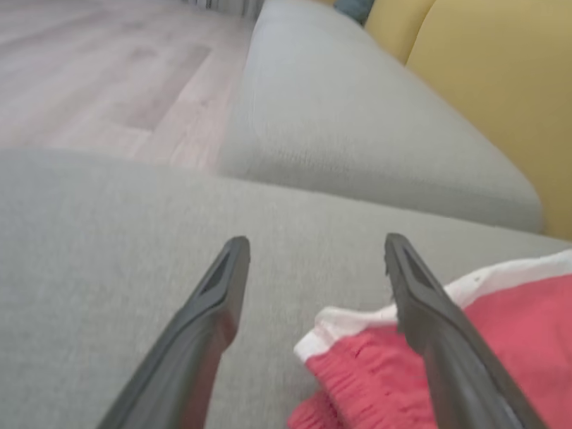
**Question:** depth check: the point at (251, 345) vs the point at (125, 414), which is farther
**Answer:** As for the point at (251, 345) and the point at (125, 414), the farther away is the point at (251, 345).

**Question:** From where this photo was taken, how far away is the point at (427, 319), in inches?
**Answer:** The point at (427, 319) has a depth from the camera of 2.9 inches.

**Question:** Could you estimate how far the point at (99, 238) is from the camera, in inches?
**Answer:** The estimated depth of the point at (99, 238) from the camera is 9.3 inches.

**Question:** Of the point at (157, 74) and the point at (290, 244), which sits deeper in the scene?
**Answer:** Comparing the point at (290, 244) and the point at (157, 74), the more distant object is the point at (157, 74).

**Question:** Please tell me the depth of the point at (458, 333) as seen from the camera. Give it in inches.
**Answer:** The scene depth at the point at (458, 333) is 2.7 inches.

